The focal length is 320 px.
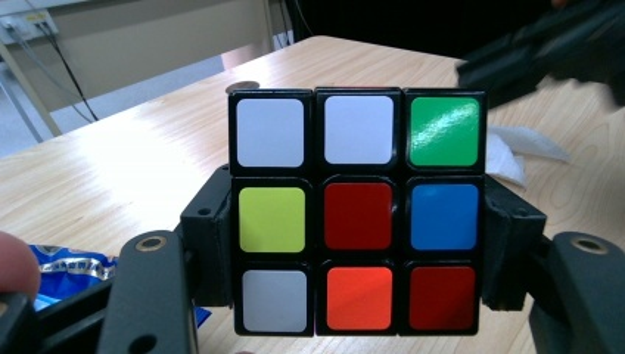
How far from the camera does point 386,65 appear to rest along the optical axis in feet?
1.55

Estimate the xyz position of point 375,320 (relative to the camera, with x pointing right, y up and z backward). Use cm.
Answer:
(1.5, -3.5, -7.8)

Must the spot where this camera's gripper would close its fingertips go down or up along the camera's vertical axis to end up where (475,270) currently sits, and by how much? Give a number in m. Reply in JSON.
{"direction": "down", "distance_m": 0.020}

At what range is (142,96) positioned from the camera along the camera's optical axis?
58.57 inches

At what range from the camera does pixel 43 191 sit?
11.75 inches

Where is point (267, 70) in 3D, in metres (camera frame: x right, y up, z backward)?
(-0.070, 0.168, -0.500)

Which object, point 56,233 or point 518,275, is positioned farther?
point 56,233

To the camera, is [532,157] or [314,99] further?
[532,157]

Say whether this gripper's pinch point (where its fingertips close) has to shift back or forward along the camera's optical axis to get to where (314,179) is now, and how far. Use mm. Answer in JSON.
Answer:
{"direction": "back", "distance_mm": 35}

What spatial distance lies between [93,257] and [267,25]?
1816 mm

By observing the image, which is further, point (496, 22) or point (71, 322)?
point (496, 22)

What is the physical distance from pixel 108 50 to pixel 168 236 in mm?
1583

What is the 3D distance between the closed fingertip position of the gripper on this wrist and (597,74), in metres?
0.16

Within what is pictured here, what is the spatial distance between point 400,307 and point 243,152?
0.05m

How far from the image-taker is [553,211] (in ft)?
0.75

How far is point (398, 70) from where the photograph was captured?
17.88 inches

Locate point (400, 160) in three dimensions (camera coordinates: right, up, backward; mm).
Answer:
(21, 4, -75)

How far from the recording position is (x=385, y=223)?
0.08 meters

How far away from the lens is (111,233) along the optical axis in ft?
0.81

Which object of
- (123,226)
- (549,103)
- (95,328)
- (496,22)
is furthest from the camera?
(496,22)

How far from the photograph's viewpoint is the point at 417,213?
0.07 m

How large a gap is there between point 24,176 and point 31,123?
4.268ft

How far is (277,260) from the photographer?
0.256ft

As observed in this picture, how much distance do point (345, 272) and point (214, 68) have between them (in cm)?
181.8

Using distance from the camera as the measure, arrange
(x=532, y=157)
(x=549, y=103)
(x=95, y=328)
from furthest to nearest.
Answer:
(x=549, y=103)
(x=532, y=157)
(x=95, y=328)

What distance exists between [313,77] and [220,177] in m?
0.40

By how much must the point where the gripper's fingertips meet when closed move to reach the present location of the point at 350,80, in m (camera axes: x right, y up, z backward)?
(0.042, 0.136, -0.330)
